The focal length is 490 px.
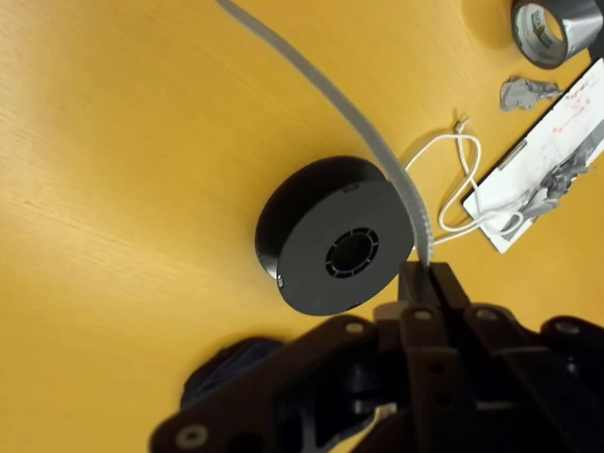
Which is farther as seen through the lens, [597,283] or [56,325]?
[597,283]

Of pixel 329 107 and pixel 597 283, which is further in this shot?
pixel 597 283

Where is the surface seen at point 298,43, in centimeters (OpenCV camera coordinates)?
(-0.3, -18.3, 48.8)

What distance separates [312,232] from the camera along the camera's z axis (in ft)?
1.77

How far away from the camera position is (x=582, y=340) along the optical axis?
0.11 m

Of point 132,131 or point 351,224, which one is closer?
point 132,131

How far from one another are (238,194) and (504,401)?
0.47 meters

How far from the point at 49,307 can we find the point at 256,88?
31.1cm

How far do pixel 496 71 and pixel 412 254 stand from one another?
268 millimetres

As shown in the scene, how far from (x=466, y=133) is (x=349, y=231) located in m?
0.24

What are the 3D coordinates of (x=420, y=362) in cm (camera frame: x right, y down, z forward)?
(2.4, 2.8, 9.8)

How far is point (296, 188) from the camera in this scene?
0.57 metres

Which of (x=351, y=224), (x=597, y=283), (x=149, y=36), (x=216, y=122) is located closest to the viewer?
(x=149, y=36)

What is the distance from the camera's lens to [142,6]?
1.361ft

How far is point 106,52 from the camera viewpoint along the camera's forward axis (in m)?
0.42

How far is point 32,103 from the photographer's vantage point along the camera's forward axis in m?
0.42

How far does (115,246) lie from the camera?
522mm

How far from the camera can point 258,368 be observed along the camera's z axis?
4.13 inches

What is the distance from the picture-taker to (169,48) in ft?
1.45

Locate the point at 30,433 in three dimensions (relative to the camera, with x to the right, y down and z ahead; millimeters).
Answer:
(-320, 246, 605)

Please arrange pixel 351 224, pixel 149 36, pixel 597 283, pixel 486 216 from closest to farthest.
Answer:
pixel 149 36, pixel 351 224, pixel 486 216, pixel 597 283

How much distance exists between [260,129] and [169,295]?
22.5cm

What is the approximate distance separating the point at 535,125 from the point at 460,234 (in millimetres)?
199
